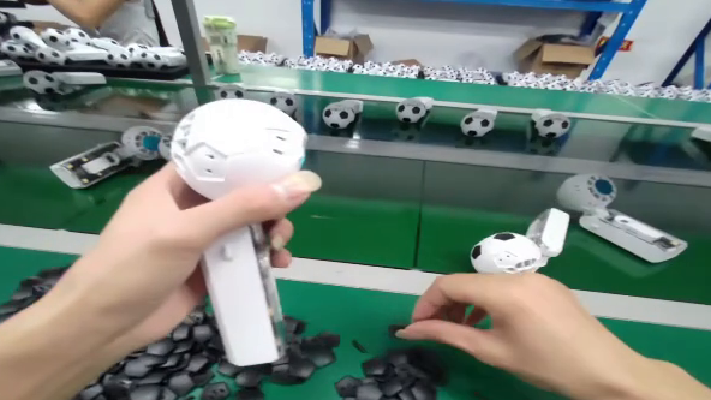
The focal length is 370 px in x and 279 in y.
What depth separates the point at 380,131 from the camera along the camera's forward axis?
2.920 ft

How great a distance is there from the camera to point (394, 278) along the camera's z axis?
1.193 feet

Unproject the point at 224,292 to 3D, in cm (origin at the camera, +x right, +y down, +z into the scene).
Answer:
(-6.4, 6.0, 17.4)

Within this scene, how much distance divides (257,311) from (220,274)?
3.1cm

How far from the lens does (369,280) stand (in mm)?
358

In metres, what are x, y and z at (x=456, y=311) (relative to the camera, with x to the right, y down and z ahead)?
(0.073, 0.108, 0.259)

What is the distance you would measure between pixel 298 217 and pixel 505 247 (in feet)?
0.795

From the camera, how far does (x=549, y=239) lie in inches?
15.28

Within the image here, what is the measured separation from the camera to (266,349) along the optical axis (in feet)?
0.591

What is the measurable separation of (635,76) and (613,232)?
9.612 feet

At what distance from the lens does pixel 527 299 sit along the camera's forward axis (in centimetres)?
20.1

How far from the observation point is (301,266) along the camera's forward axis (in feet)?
1.197

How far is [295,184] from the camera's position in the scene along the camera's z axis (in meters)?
0.166

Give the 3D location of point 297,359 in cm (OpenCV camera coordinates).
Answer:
(-4.4, 16.0, 26.0)

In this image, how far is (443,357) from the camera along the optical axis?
0.270m
